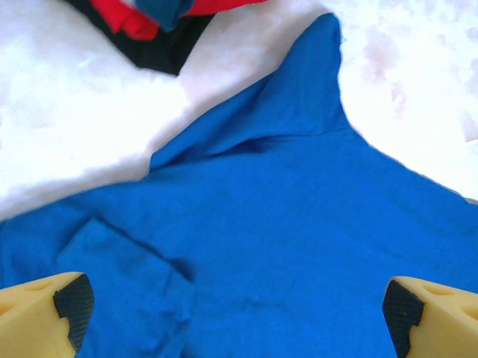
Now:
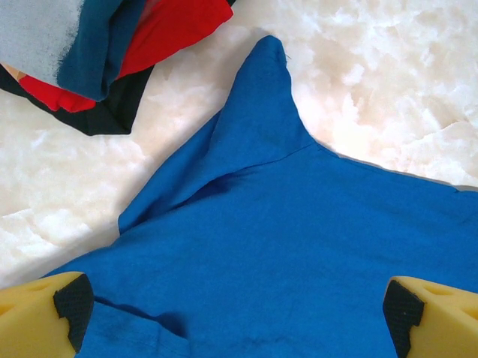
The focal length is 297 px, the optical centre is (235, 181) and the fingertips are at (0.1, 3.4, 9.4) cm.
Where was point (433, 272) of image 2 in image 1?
[429, 273]
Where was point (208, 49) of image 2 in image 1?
[268, 14]
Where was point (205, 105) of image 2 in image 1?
[254, 66]
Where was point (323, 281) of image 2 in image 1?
[329, 260]
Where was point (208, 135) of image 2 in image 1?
[255, 94]
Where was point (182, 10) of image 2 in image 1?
out of view
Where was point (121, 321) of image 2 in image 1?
[136, 256]
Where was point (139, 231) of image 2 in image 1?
[170, 172]
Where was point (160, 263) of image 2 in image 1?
[184, 207]
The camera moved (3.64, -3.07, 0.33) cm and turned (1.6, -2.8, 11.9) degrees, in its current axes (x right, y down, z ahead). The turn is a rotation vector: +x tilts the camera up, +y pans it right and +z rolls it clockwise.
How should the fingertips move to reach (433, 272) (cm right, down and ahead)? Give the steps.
In image 1: (429, 273)
Lens distortion: small
Corrected for the turn = (429, 273) rotated by (-1.6, 2.8, -11.9) degrees = (468, 240)
Shift in x = 468 - 433 = 35 px
Pixels from centre = 468 - 235 = 233 px
Depth = (focal length · move right - pixels from centre · move ahead) / shift = (297 · 3.64 - 233 · 0.33) / 35 = (1081.08 - 76.89) / 35 = 1004.19 / 35 = 28.7 cm
Right of the camera ≈ 19.5 cm
Down from the camera ≈ 8.9 cm
Offset = (right, down, depth) - fingertips = (19.5, 8.9, 28.7) - (0.1, 3.4, 9.4) = (19.4, 5.5, 19.3) cm
Would the fingertips close on that exact spot? no
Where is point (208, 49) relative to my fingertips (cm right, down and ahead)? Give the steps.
In image 1: (268, 14)
Lens distortion: small
Corrected for the turn = (268, 14) rotated by (-1.6, 2.8, -11.9) degrees = (248, 19)
Shift in x = 248 - 208 = 40 px
Pixels from centre = 248 - 235 = 13 px
Depth = (focal length · move right - pixels from centre · move ahead) / shift = (297 · 3.64 - 13 · 0.33) / 40 = (1081.08 - 4.29) / 40 = 1076.79 / 40 = 26.9 cm
Right of the camera = (x - centre x) · depth / focal length = (208 - 235) · 26.9 / 297 = -2.4 cm
Down from the camera = (y - centre y) · depth / focal length = (49 - 181) · 26.9 / 297 = -12.0 cm
Offset = (right, down, depth) - fingertips = (-2.4, -12.0, 26.9) - (0.1, 3.4, 9.4) = (-2.5, -15.4, 17.5) cm
Would the fingertips close on that exact spot? no
